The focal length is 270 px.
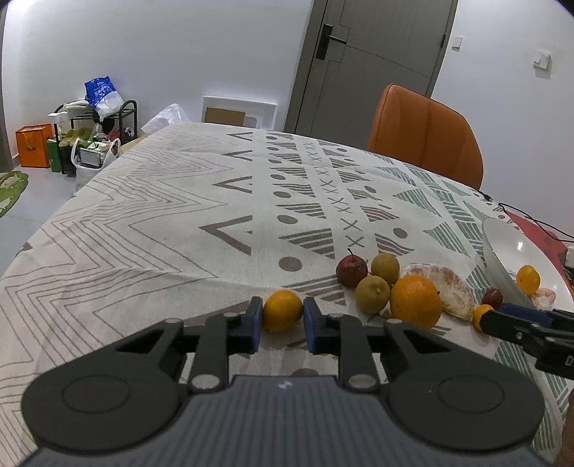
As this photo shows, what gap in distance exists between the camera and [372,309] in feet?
0.595

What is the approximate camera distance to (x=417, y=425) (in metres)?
0.041

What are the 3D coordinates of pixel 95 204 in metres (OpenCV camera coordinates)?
(-0.185, -0.034, 0.211)

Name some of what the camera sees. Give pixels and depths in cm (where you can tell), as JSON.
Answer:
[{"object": "small orange", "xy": [283, 309], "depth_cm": 13.8}, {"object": "red apple", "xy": [352, 269], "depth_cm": 19.9}, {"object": "shoe rack", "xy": [55, 132]}, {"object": "black cable", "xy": [537, 222]}]

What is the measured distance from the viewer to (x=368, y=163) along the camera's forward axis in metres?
0.427

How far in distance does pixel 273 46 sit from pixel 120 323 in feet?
5.379

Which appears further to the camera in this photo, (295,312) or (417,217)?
(417,217)

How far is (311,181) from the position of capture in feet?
1.074

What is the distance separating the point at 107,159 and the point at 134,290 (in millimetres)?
1476

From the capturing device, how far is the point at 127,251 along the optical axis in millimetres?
181

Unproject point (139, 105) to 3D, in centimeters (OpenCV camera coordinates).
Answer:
(-96.7, -89.2, 142.2)

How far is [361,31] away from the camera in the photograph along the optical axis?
3.898ft

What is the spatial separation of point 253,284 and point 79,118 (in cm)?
195.0

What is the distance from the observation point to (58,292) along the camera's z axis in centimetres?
13.6

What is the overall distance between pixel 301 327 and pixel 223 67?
1.644m

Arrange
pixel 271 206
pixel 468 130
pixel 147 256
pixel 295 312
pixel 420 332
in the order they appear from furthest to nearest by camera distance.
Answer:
pixel 468 130 → pixel 271 206 → pixel 147 256 → pixel 295 312 → pixel 420 332

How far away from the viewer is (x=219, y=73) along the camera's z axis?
1.357 meters

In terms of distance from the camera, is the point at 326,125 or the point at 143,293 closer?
the point at 143,293
